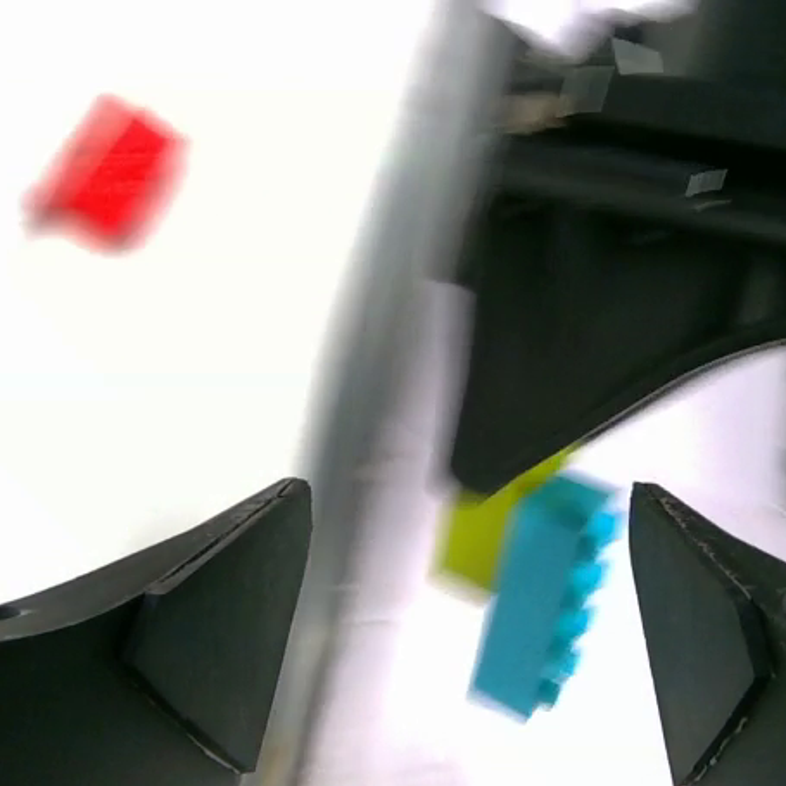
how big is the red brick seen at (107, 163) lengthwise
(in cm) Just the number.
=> 6.2
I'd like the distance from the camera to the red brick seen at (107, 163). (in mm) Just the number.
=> 281
